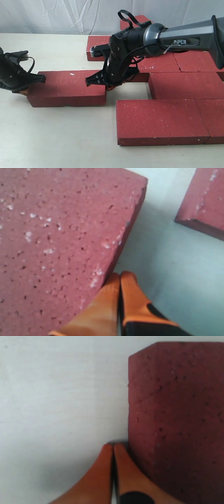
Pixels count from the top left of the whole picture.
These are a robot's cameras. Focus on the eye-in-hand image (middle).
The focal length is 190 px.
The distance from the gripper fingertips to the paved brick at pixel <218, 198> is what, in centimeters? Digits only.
7.7
